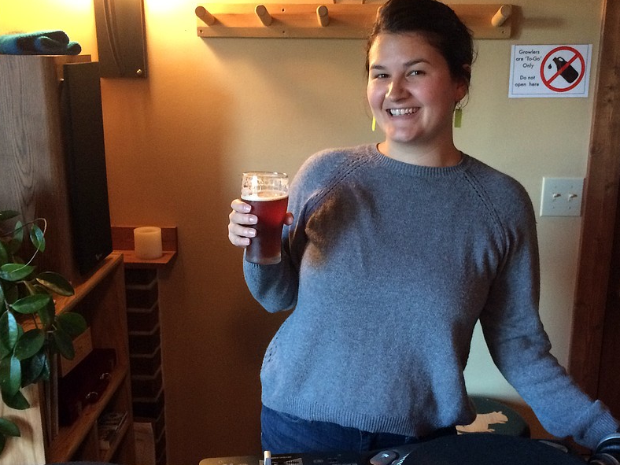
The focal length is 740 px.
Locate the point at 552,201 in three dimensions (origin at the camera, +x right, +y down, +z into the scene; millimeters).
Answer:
(726, -92, 2194)

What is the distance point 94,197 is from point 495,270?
36.8 inches

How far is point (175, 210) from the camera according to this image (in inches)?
87.7

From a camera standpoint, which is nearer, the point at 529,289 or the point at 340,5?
the point at 529,289

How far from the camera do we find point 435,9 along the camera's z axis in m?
1.33

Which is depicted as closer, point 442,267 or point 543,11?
point 442,267

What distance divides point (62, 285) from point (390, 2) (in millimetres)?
798

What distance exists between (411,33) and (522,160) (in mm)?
1001

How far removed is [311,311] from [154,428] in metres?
1.17

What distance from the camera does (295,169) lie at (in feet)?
7.22

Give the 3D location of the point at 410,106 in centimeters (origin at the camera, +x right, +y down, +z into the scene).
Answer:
(17, -22, 128)

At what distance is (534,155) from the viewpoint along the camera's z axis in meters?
2.18

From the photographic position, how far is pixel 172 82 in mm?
2146

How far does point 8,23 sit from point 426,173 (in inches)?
54.0

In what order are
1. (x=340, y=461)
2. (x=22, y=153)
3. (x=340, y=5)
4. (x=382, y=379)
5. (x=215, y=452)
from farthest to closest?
(x=215, y=452), (x=340, y=5), (x=22, y=153), (x=382, y=379), (x=340, y=461)

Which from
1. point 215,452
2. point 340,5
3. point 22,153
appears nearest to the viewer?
point 22,153

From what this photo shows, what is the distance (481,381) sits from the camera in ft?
7.61

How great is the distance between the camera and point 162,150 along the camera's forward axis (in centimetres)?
219

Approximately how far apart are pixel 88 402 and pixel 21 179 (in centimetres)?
56

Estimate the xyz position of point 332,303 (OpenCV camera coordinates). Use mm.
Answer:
(39, 124, 1284)

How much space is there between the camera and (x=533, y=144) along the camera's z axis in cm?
217

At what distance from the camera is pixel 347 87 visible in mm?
2133

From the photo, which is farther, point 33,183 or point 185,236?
point 185,236
